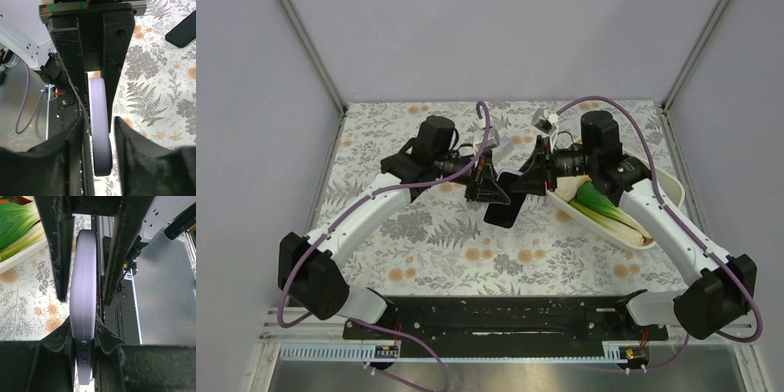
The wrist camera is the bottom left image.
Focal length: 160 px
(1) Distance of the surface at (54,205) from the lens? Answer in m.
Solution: Approximately 0.084m.
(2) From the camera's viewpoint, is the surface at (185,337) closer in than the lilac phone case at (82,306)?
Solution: no
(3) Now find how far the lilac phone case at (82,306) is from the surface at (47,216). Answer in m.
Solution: Looks like 0.055m.
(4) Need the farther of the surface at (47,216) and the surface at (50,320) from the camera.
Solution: It's the surface at (50,320).
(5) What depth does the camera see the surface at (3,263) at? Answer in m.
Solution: That's 0.308m.
